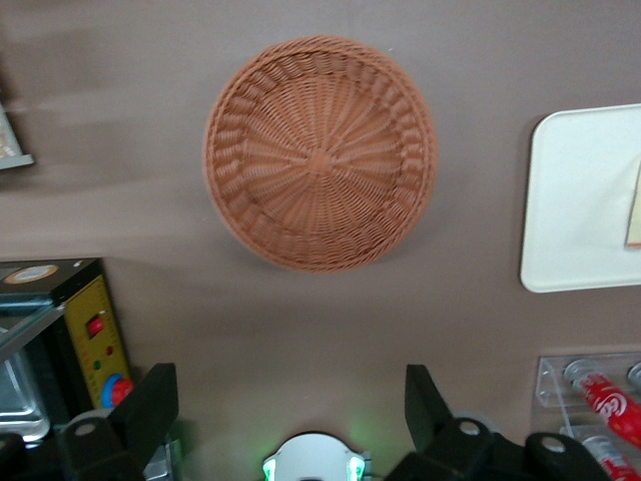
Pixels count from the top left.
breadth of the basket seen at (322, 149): 11.3 inches
